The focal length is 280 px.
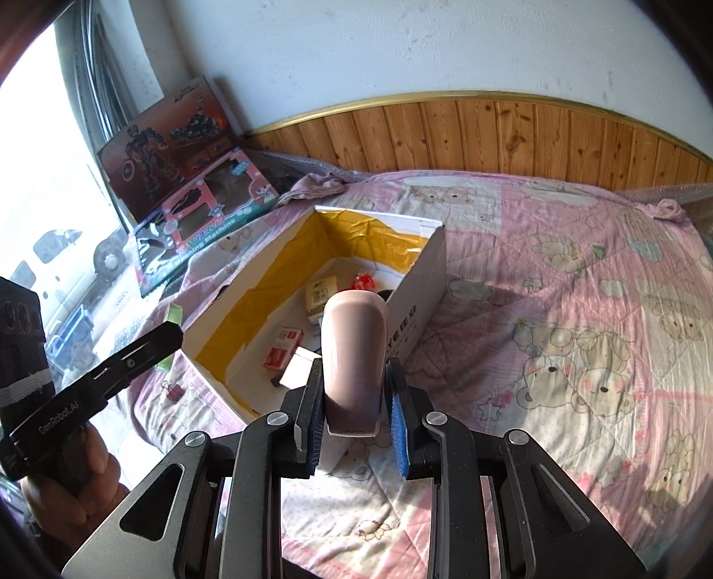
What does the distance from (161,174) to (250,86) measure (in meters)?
0.403

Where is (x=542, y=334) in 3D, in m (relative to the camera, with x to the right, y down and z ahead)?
(0.252, 0.052, 0.300)

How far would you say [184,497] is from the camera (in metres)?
0.042

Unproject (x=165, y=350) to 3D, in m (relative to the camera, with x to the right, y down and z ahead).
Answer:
(-0.108, 0.032, 0.130)

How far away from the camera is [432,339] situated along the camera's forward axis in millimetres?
351

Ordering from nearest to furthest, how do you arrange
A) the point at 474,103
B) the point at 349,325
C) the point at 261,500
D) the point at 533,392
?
the point at 261,500, the point at 349,325, the point at 533,392, the point at 474,103

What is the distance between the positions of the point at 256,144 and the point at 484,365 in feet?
3.054

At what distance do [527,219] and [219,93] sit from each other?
100.9 centimetres

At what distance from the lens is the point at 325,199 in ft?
2.372

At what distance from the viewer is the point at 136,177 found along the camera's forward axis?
627mm

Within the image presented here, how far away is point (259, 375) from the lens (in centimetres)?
38.2

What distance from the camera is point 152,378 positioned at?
17.22 inches

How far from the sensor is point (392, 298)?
0.254 meters

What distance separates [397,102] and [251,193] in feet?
1.506

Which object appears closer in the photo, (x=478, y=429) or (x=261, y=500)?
(x=261, y=500)

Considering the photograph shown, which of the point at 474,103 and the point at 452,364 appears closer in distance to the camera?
the point at 452,364

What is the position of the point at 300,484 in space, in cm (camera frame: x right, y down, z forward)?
(-6.0, 21.4, 25.3)

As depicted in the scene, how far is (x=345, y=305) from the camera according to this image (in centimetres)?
9.4

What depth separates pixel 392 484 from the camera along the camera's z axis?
0.234m

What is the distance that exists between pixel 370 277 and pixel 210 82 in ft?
2.972

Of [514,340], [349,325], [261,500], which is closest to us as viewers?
[261,500]

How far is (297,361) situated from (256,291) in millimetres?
140
